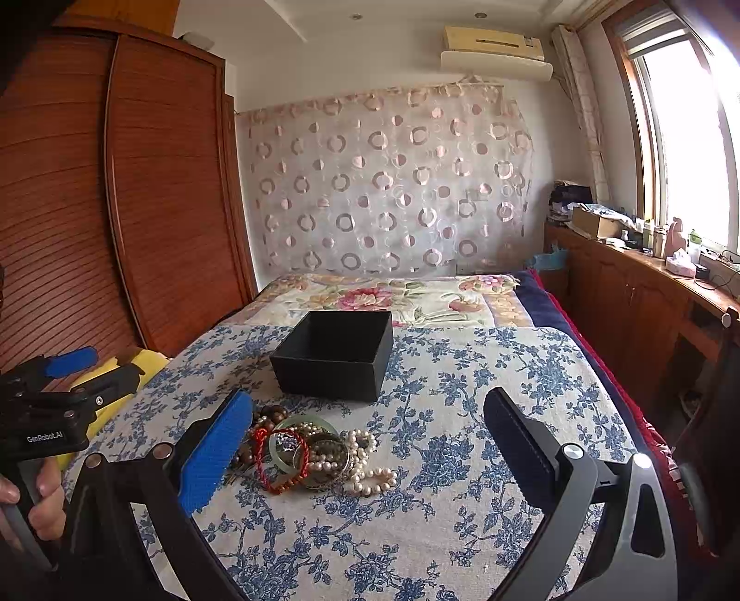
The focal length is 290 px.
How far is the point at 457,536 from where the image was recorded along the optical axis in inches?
6.38

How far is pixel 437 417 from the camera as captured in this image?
288 mm

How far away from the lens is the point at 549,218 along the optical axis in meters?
1.859

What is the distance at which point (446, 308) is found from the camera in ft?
3.935

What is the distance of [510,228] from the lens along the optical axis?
6.456 feet

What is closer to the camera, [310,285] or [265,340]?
[265,340]

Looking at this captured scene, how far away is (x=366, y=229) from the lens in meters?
2.196

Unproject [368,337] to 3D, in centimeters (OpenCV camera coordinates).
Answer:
(0.0, 3.7, 41.8)

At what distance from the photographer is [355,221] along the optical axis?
2182mm

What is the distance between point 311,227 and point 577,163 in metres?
2.333

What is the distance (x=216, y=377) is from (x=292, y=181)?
6.931ft

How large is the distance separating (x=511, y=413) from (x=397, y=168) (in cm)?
219.3

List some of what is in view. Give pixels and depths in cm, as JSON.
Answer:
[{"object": "floral bedspread", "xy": [463, 463], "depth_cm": 22.9}]

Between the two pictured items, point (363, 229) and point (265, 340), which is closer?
point (265, 340)

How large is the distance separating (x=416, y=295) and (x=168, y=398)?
1166 millimetres

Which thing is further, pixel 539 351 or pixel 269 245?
pixel 269 245

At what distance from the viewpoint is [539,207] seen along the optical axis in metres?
1.868

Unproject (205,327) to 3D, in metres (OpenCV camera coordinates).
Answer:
(-0.753, 0.073, 1.160)
